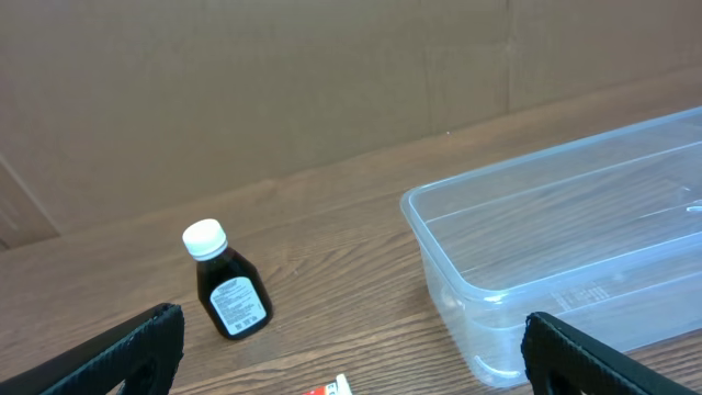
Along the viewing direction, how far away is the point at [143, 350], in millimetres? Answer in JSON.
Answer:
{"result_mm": 78}
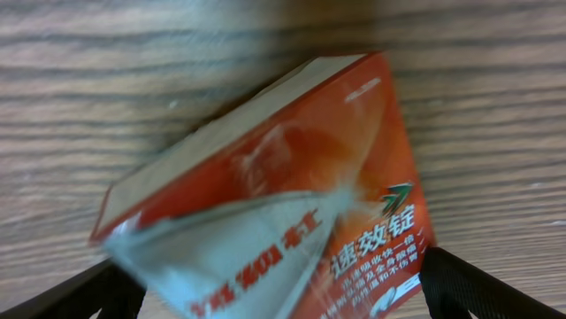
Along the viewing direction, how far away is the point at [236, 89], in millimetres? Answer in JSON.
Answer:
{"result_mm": 93}
